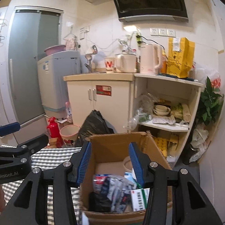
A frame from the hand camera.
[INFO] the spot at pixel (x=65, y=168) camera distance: 0.06 meters
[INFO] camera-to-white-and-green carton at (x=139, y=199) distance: 0.19 meters
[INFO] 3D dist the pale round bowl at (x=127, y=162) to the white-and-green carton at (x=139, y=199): 0.22 meters
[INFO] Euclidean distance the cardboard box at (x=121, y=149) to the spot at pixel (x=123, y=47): 1.06 meters
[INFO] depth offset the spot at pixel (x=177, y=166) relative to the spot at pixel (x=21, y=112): -0.21 meters
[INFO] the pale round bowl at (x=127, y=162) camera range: 0.42 meters
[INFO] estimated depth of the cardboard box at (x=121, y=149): 0.40 meters
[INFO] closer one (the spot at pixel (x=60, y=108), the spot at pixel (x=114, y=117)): The spot at pixel (x=114, y=117)
